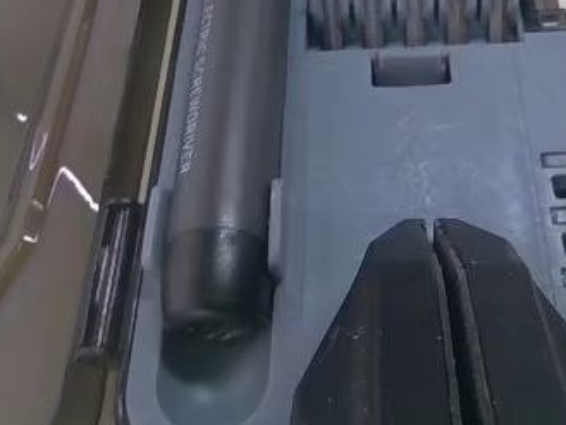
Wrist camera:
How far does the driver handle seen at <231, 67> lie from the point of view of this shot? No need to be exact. Roughly 119 mm
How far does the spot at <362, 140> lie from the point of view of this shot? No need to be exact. Roughly 118 mm
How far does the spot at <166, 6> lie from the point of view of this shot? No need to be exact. Roughly 152 mm
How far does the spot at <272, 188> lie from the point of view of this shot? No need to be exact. Roughly 110 mm
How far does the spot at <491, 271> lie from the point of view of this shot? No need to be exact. Roughly 75 mm
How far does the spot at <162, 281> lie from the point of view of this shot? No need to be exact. Roughly 106 mm
